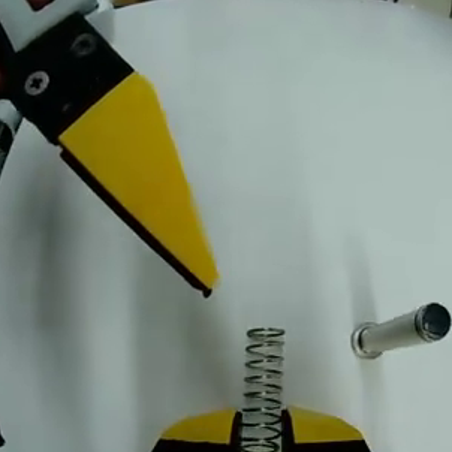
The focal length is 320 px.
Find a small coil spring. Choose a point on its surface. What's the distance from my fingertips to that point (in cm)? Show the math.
Where the fingertips would meet: pixel (259, 419), depth ≈ 12.5 cm
Small coil spring: pixel (256, 427), depth ≈ 11.9 cm
Ahead = object depth − fingertip depth = 11.9 − 12.5 = -0.6 cm
Right of the fingertips ≈ -0.1 cm
Down from the fingertips ≈ 0.1 cm
Distance = √(ahead² + right² + down²) = √((-0.6)² + (-0.1)² + 0.1²) = 0.6 cm
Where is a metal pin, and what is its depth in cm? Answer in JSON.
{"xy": [425, 324], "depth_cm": 8.1}
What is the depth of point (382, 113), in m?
0.181
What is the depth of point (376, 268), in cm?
14.8
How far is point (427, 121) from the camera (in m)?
0.181
